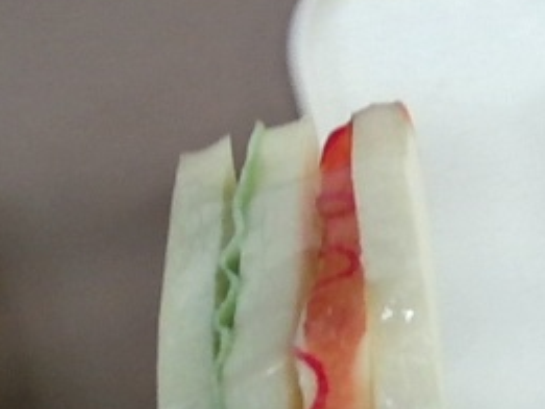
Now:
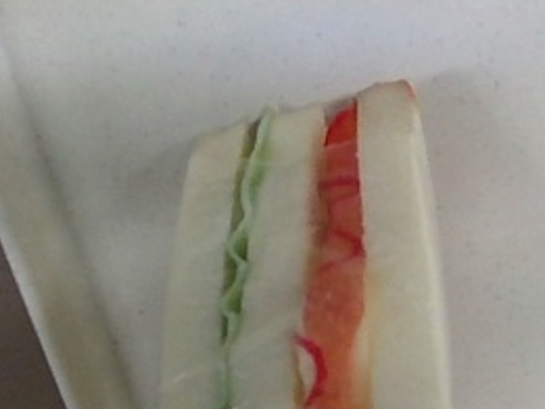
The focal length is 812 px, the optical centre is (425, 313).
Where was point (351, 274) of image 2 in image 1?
moved
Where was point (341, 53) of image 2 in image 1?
[532, 102]
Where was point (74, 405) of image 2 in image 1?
hidden
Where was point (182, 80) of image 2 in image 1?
[435, 120]
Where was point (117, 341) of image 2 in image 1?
hidden
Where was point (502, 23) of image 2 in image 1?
out of view
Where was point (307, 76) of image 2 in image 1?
[511, 117]
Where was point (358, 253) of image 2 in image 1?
moved
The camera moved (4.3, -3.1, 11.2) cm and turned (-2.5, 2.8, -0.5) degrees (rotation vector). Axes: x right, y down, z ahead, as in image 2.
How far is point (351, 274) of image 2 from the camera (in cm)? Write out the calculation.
Match in image 1: it moved, so can't triangulate
Depth by eye ≈ 13.3 cm
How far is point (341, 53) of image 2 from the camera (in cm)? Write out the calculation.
Match in image 1: (532, 102)
Lens distortion: small
Without the rotation = (532, 102) rotated by (2.5, -2.8, 0.5) degrees = (495, 66)
Shift in x = 495 - 341 = 154 px
Pixels from centre = 495 - 425 = 70 px
Depth = (focal length × move right - pixels from centre × move ahead) / shift = (812 × 4.3 - 70 × 11.2) / 154 = (3491.6 - 784) / 154 = 2707.6 / 154 = 17.6 cm
